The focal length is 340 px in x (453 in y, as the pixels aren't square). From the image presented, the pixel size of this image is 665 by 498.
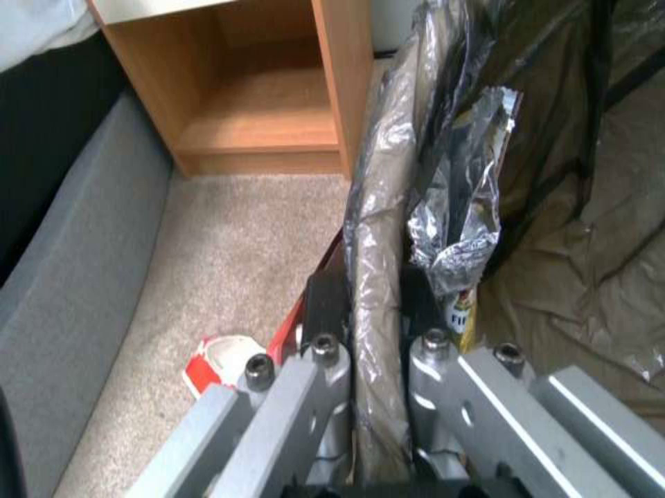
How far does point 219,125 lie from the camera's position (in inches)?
31.62

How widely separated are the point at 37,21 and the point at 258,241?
43.0cm

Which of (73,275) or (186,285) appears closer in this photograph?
(73,275)

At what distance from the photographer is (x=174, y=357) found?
2.041 ft

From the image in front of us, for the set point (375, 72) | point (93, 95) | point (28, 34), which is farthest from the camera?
point (375, 72)

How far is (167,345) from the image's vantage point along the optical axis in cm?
63.6

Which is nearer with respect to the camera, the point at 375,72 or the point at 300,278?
the point at 300,278

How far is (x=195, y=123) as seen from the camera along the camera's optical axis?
822mm

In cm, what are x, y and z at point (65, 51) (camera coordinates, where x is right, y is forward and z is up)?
(-44.1, 56.0, 25.2)

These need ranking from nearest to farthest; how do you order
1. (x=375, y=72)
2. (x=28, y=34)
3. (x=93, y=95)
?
1. (x=28, y=34)
2. (x=93, y=95)
3. (x=375, y=72)

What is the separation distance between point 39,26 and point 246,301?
1.481 ft

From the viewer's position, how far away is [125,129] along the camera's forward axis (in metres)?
0.673

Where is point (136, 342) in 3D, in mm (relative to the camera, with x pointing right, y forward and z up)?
(-375, 650, -126)

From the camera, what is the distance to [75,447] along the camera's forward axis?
0.563m

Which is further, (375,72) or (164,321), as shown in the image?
(375,72)

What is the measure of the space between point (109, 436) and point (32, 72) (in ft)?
1.466

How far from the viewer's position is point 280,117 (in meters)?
0.772

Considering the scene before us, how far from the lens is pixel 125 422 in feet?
1.907

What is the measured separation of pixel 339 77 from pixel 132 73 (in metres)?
0.412

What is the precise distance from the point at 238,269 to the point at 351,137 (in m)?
0.305

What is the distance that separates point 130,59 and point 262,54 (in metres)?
0.348

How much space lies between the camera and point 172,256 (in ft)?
2.412

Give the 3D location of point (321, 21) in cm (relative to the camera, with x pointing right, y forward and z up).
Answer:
(-1.6, 50.7, 25.9)
